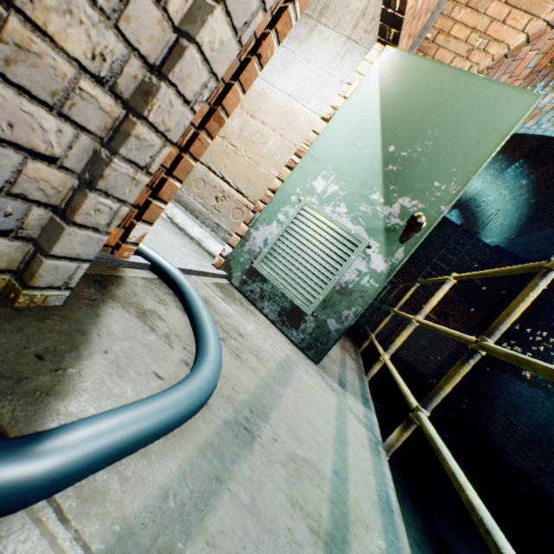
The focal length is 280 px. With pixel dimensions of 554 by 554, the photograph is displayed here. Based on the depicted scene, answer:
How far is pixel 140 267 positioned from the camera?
1.30 metres

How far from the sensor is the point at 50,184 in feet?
1.98

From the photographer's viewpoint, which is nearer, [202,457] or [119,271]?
[202,457]

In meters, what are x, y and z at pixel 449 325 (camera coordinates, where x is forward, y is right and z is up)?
(7.86, 4.90, -1.39)

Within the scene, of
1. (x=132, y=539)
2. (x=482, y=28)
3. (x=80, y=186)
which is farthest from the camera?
(x=482, y=28)

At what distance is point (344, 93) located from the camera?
213cm

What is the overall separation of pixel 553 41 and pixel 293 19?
285 cm

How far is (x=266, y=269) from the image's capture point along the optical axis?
2082 millimetres

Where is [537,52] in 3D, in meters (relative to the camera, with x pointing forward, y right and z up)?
(2.48, 2.34, 2.01)

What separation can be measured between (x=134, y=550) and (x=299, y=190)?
2.04 metres

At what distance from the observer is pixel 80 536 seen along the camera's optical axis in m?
0.40

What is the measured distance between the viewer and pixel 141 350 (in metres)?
0.83

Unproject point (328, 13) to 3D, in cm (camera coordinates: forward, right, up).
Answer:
(247, 46, 235)

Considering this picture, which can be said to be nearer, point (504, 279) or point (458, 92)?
point (458, 92)

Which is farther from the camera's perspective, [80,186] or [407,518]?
[407,518]

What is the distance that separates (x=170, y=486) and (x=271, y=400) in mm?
577

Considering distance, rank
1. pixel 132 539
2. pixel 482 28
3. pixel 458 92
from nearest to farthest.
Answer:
pixel 132 539 < pixel 458 92 < pixel 482 28

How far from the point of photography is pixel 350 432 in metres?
1.32

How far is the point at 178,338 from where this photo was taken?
1.02 meters

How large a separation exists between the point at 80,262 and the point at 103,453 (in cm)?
48

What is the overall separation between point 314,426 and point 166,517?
0.76m

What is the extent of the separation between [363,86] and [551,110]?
2.86 m

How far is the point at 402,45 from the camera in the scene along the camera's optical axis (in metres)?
2.04
